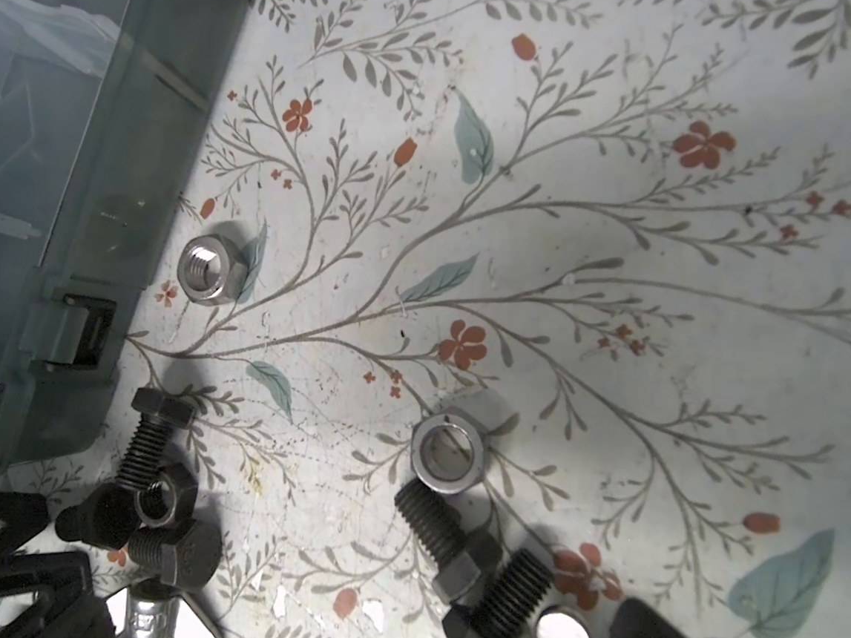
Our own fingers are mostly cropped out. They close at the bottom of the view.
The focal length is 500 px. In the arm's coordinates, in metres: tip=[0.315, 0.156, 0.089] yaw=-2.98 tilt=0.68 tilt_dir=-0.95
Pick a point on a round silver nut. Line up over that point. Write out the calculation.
Round silver nut: pixel (449, 449)
Where the gripper would land: (426, 542)
Offset right in the picture ≈ 0.006 m
Offset up in the picture ≈ 0.025 m
Picture right, in the arm's axes = (cos(yaw), sin(yaw)) = (cos(-2.98), sin(-2.98)) = (-0.987, -0.161)
Picture up, in the arm's axes = (-sin(yaw), cos(yaw)) = (0.161, -0.987)
Move = offset right · picture right + offset up · picture up = 0.006 · (-0.987, -0.161) + 0.025 · (0.161, -0.987) = (-0.002, -0.026) m
New position = tip + move = (0.315, 0.156) + (-0.002, -0.026) = (0.313, 0.130) m
Length of the move = √((-0.002)² + (-0.026)²) = 0.026 m
Lined up to begin with (within 0.02 m)? 0.026 ≥ 0.02, so no
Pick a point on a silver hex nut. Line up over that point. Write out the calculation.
Silver hex nut: pixel (209, 268)
Where the gripper would land: (426, 542)
Offset right in the picture ≈ -0.089 m
Offset up in the picture ≈ 0.092 m
Picture right, in the arm's axes = (cos(yaw), sin(yaw)) = (cos(-2.98), sin(-2.98)) = (-0.987, -0.161)
Picture up, in the arm's axes = (-sin(yaw), cos(yaw)) = (0.161, -0.987)
Move = offset right · picture right + offset up · picture up = -0.089 · (-0.987, -0.161) + 0.092 · (0.161, -0.987) = (0.103, -0.076) m
New position = tip + move = (0.315, 0.156) + (0.103, -0.076) = (0.418, 0.080) m
Length of the move = √(0.103² + (-0.076)²) = 0.128 m
Lined up to begin with (within 0.02 m)? 0.128 ≥ 0.02, so no
